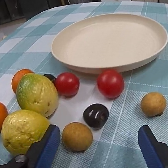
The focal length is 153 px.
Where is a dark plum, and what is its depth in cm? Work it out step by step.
Location: (95, 112)
Endpoints: (87, 106), (104, 124)
Size in the image = sqrt((104 - 87)^2 + (124 - 106)^2) = 25 px
True size: about 2.4 cm
Distance = focal length * true size / size in the image = 153 * 2.4 / 25 = 14.7 cm
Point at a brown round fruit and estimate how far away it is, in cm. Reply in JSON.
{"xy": [76, 137], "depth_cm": 12.5}
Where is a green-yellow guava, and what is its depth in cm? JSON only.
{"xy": [37, 94], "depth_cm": 14.4}
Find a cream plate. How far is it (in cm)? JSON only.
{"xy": [109, 43], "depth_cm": 26.0}
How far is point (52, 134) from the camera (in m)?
0.103
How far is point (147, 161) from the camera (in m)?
0.091
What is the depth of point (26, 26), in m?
0.468
